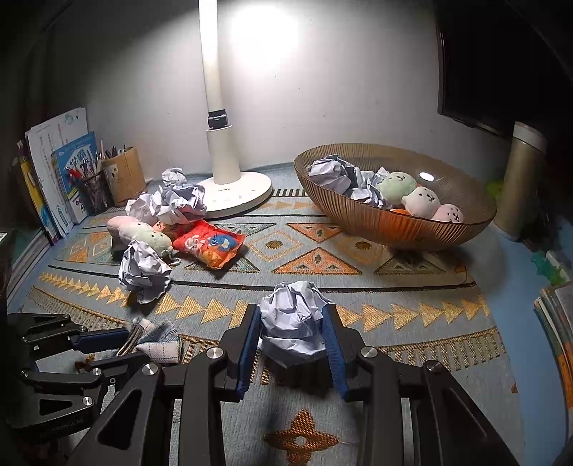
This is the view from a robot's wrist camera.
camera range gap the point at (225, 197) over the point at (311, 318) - 0.20 meters
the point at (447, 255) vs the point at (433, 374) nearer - The point at (433, 374)
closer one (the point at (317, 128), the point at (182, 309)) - The point at (182, 309)
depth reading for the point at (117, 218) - 0.22 meters
